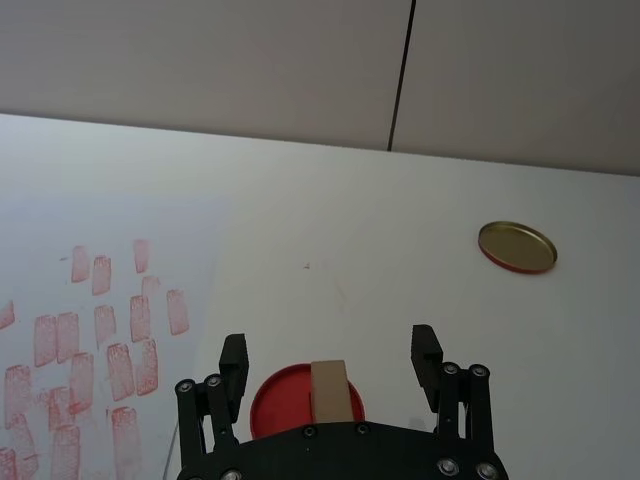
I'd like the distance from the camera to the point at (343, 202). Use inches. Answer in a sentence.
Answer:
The point at (343, 202) lies at roughly 16.1 inches from the camera.
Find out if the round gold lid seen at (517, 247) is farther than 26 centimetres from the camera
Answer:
Yes.
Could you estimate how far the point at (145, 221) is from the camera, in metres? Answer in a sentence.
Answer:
From the viewpoint of this photo, the point at (145, 221) is 0.366 metres away.
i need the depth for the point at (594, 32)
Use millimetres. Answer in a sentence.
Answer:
The point at (594, 32) has a depth from the camera of 392 millimetres.
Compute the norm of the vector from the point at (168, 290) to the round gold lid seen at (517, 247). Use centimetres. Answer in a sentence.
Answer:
distance from the point at (168, 290) to the round gold lid seen at (517, 247) is roughly 31.2 centimetres
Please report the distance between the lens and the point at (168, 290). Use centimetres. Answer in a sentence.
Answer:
From the viewpoint of this photo, the point at (168, 290) is 30.5 centimetres away.
